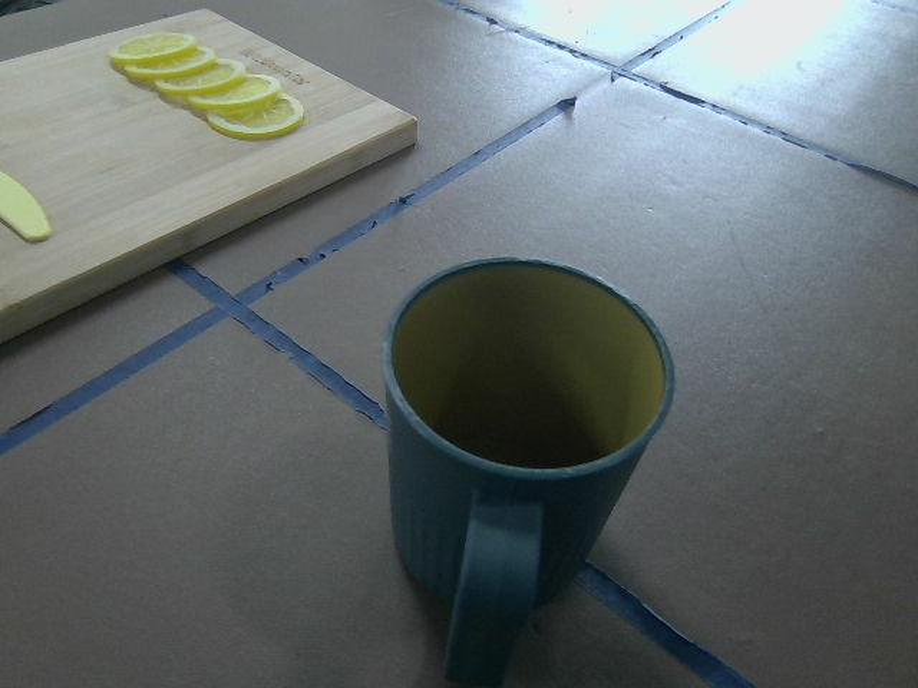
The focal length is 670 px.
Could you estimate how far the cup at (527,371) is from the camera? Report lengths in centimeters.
24.5 centimeters from the camera.

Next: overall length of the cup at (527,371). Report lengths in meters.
close to 0.119 meters

